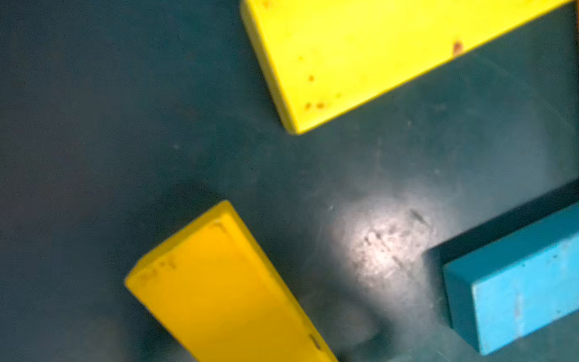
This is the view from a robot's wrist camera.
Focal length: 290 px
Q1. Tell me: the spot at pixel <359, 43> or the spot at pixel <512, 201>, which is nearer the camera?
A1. The spot at pixel <359, 43> is nearer.

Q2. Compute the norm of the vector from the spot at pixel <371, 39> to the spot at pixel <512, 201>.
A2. About 7.4 centimetres, straight-line.

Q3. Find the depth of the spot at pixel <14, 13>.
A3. Its depth is about 6.8 centimetres.

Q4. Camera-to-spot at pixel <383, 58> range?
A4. About 6.9 centimetres.

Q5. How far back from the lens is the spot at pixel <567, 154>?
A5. I'd estimate 9.6 centimetres.

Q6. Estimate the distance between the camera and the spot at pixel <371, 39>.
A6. Roughly 6.8 centimetres from the viewpoint.

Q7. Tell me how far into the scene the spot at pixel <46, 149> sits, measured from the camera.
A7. Roughly 7.3 centimetres.

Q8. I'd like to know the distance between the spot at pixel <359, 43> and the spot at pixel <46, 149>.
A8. My estimate is 7.8 centimetres.

